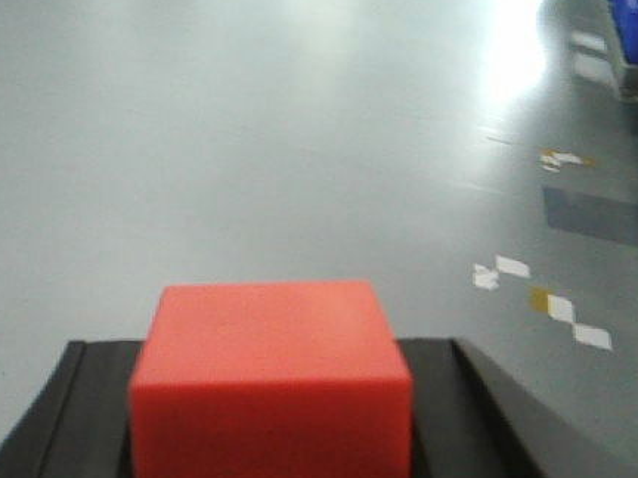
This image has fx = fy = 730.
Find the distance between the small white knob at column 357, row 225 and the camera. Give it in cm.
No small white knob in this image.
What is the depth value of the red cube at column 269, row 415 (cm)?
9 cm.
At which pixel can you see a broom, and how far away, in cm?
Not in frame.
